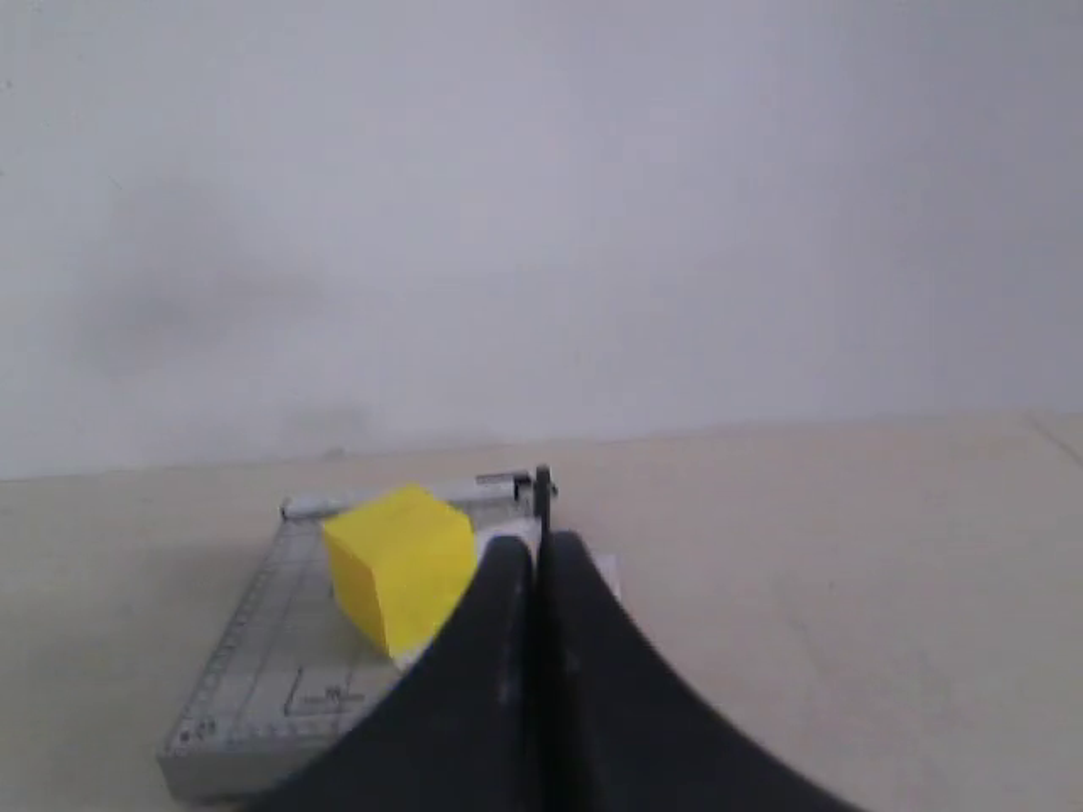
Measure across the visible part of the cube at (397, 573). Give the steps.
True size ≈ 8.5 cm
Opposite edges: (338, 600), (472, 541)
Apparent size = √((472 − 338)² + (600 − 541)²) = 146 px
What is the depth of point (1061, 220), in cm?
64.2
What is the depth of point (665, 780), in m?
0.063
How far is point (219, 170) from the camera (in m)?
0.643
